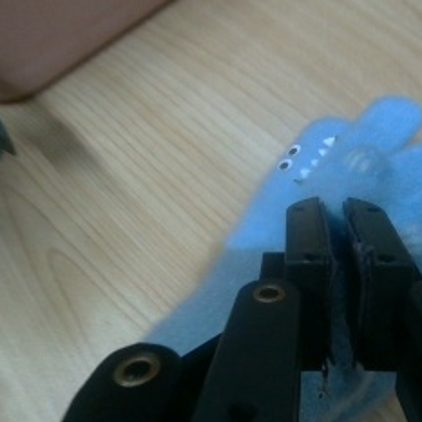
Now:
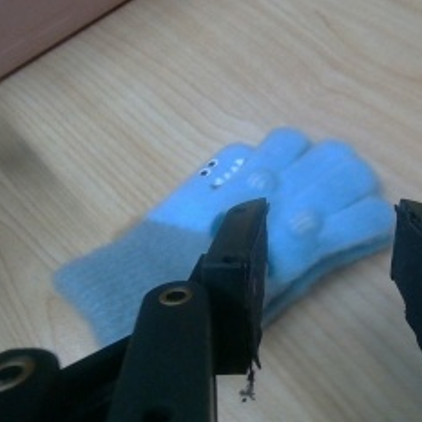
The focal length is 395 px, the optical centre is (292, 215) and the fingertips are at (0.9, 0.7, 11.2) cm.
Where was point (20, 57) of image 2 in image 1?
[71, 57]
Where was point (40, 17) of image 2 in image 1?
[94, 12]
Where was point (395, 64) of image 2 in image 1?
out of view
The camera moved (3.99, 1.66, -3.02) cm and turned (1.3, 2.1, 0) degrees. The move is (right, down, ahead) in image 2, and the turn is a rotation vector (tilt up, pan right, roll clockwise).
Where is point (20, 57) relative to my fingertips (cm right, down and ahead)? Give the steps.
In image 1: (71, 57)
Lens distortion: small
Corrected for the turn = (71, 57) rotated by (-1.3, -2.1, 0) degrees = (54, 64)
Parallax in x = 54 − 20 = 34 px
Pixels from centre = 54 − 292 = -238 px
Depth = (focal length × move right − pixels from centre × move ahead) / parallax = (395 × 3.99 − (-238) × (-3.02)) / 34 = (1576.05 − 718.76) / 34 = 857.29 / 34 = 25.2 cm
Right of the camera ≈ -17.5 cm
Down from the camera ≈ -10.2 cm
From the fingertips = (right, down, depth) − fingertips = (-17.5, -10.2, 25.2) − (0.9, 0.7, 11.2) = (-18.4, -10.9, 14.0) cm
Would closing now pinch that exact spot? no
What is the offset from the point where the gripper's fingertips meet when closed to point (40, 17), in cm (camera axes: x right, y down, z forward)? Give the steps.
In image 1: (94, 12)
Lens distortion: small
Corrected for the turn = (94, 12) rotated by (-1.3, -2.1, 0) degrees = (78, 19)
Parallax in x = 78 − 40 = 38 px
Pixels from centre = 78 − 292 = -214 px
Depth = (focal length × move right − pixels from centre × move ahead) / parallax = (395 × 3.99 − (-214) × (-3.02)) / 38 = (1576.05 − 646.28) / 38 = 929.77 / 38 = 24.5 cm
Right of the camera ≈ -15.8 cm
Down from the camera ≈ -12.4 cm
From the fingertips = (right, down, depth) − fingertips = (-15.8, -12.4, 24.5) − (0.9, 0.7, 11.2) = (-16.7, -13.1, 13.3) cm
Would closing now pinch that exact spot? no
